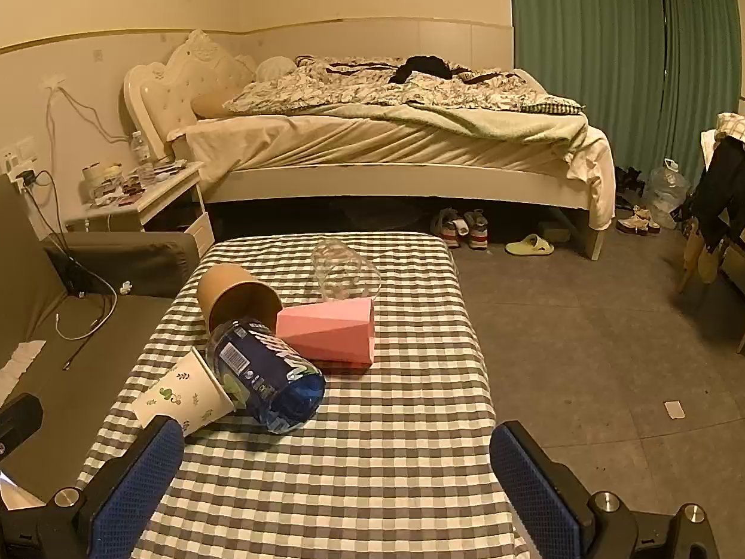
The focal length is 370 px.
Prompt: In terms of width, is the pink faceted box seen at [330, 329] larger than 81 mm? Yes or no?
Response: No

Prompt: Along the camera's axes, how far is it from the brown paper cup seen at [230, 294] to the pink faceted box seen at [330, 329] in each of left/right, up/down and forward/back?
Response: Right 103 mm; down 35 mm; back 19 mm

